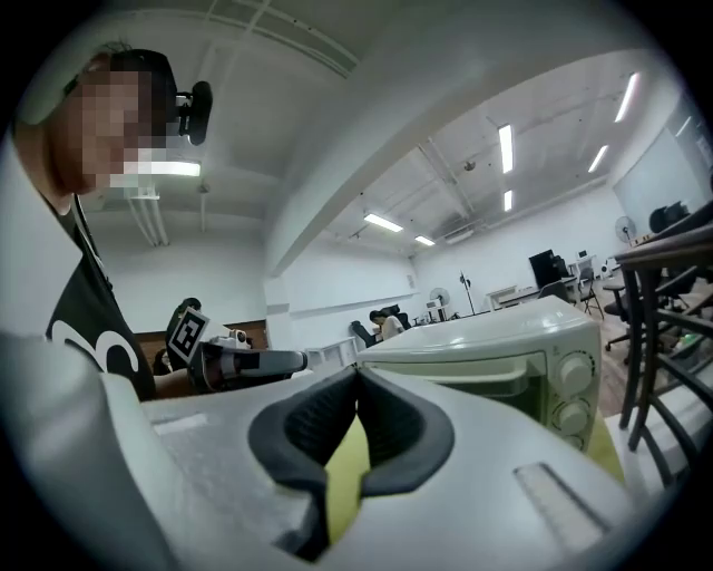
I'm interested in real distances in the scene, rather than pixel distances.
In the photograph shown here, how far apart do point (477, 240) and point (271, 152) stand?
21.140 feet

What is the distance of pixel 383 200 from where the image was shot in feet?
11.836

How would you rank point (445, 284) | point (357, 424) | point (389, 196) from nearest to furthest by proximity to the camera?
point (357, 424) < point (389, 196) < point (445, 284)

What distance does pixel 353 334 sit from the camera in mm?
4112

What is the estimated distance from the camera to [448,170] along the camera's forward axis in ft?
9.492

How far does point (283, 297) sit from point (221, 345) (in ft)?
9.622

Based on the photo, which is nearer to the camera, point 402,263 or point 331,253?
point 331,253

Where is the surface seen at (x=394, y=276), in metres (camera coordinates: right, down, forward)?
(1.351, -0.319, 5.789)

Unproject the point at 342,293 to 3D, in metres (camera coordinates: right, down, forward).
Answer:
(-0.347, 0.220, 4.191)

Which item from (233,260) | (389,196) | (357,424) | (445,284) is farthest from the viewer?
(445,284)

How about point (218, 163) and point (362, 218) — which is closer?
point (218, 163)

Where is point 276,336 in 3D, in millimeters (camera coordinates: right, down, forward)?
(-1419, 913, 2771)

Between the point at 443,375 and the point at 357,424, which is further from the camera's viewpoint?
the point at 357,424

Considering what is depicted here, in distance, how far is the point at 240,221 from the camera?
265.6 centimetres

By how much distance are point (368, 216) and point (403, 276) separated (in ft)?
11.651

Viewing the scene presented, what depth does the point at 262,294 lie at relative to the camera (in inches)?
115.46

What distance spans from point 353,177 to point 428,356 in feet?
4.668

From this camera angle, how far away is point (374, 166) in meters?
1.172

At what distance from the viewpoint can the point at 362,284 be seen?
471.3 cm

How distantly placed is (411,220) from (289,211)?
385.9cm

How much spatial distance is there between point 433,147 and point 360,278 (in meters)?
3.511

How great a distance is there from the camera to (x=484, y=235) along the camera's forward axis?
4986 millimetres

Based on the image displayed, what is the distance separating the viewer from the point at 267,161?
196.7cm
